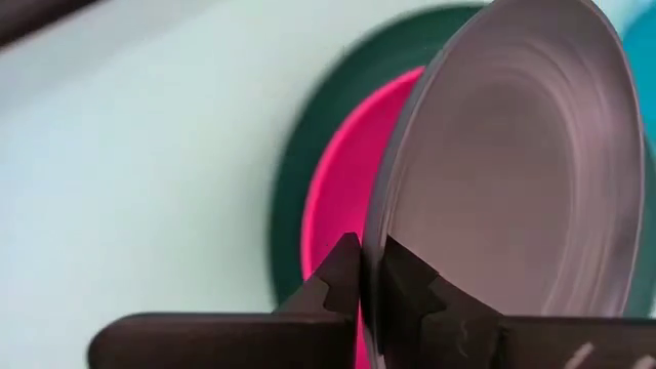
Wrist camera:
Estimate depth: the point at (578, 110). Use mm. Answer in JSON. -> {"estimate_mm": 160}
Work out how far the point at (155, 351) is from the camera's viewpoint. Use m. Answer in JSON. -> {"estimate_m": 0.036}
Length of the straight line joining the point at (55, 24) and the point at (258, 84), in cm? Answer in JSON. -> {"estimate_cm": 9.8}
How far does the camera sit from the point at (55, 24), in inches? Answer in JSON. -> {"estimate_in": 6.2}
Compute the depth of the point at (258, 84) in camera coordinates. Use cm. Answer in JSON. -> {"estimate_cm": 18.1}
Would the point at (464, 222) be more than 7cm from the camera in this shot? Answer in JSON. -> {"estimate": true}
